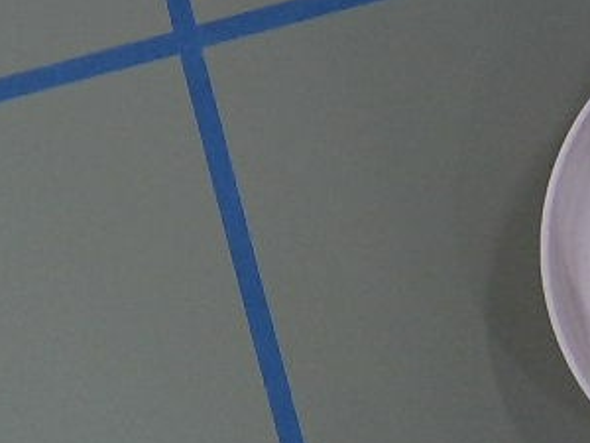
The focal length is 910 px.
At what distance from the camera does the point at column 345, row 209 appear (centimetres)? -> The depth is 39.2 centimetres.
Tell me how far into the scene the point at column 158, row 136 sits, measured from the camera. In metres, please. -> I'd say 0.388 metres.
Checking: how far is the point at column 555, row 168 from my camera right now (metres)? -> Somewhere near 0.367 metres.
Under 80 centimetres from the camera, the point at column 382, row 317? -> yes
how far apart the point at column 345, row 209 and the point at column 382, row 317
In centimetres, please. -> Just about 4.9 centimetres.
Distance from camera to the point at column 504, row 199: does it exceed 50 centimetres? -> no
